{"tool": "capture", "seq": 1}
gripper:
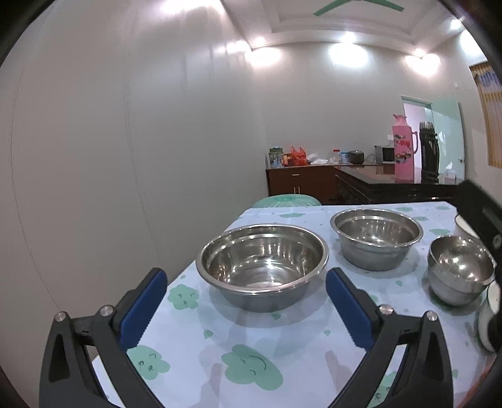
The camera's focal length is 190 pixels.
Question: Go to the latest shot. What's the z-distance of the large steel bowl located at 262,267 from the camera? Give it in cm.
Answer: About 29cm.

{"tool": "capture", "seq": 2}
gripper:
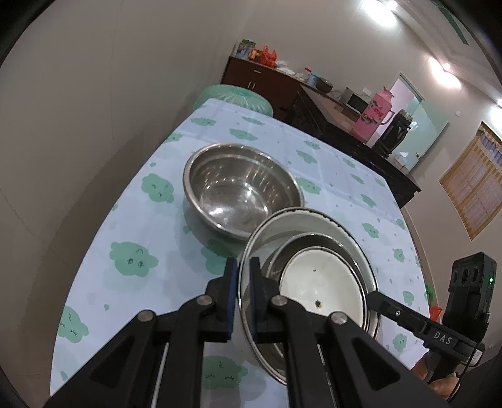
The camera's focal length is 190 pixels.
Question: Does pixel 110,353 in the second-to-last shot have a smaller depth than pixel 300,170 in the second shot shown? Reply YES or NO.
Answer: YES.

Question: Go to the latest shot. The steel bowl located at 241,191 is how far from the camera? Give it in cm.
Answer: About 32cm.

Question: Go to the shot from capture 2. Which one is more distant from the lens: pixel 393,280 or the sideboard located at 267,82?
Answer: The sideboard located at 267,82.

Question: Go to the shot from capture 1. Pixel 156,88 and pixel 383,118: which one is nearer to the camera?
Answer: Pixel 156,88.

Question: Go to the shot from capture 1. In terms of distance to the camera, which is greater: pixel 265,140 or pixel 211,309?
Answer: Pixel 265,140.

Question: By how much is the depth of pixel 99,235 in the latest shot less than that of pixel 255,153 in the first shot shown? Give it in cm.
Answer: 192cm.

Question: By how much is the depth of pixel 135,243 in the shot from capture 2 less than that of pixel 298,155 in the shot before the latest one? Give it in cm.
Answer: 243cm.

